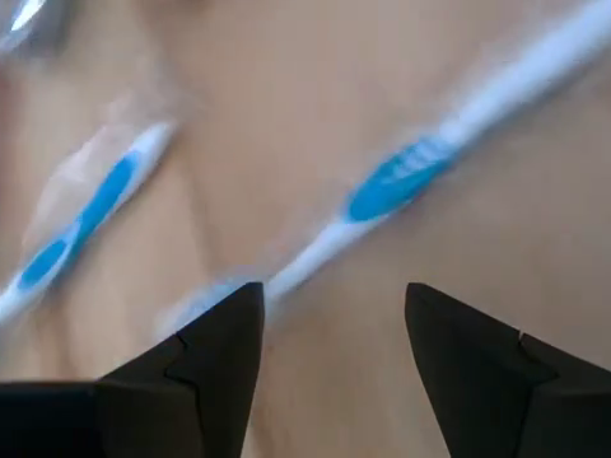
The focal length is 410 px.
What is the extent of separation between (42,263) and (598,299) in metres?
0.189

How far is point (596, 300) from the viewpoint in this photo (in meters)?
0.106

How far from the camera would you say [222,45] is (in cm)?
15.2

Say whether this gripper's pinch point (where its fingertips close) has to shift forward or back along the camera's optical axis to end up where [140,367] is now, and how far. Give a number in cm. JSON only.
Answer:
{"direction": "back", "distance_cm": 4.6}

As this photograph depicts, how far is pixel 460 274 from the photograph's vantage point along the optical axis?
117mm

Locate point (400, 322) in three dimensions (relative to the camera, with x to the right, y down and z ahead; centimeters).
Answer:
(2.8, 2.8, 12.2)

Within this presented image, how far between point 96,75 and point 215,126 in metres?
0.067

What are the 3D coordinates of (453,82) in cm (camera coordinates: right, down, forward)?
(4.4, -4.3, 12.2)

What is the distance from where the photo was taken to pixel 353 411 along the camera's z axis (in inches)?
4.91

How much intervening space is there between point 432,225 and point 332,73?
2.33 inches

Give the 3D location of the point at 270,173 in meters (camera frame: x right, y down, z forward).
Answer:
(-0.012, -0.019, 0.141)

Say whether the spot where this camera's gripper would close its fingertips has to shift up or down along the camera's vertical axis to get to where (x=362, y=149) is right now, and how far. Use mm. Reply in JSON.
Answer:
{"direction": "up", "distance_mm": 45}

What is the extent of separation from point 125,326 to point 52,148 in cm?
8.7

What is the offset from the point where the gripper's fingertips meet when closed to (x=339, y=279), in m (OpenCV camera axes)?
(0.002, -0.004, 0.020)

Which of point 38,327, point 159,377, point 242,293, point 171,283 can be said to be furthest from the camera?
point 38,327

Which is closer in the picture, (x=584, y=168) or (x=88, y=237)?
(x=584, y=168)

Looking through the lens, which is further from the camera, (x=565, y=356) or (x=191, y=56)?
(x=191, y=56)

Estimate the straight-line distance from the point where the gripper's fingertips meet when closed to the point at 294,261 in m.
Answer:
0.029

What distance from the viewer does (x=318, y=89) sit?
0.137m

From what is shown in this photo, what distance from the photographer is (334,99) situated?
0.135m

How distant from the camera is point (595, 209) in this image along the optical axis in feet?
0.352

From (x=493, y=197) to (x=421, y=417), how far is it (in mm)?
66

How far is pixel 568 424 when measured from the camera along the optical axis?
0.051 metres

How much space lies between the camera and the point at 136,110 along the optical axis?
0.536 ft

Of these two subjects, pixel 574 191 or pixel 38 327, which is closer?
pixel 574 191

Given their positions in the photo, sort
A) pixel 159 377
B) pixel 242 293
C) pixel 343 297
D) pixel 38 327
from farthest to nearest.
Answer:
pixel 38 327
pixel 343 297
pixel 242 293
pixel 159 377

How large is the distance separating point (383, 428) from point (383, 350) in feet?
0.075
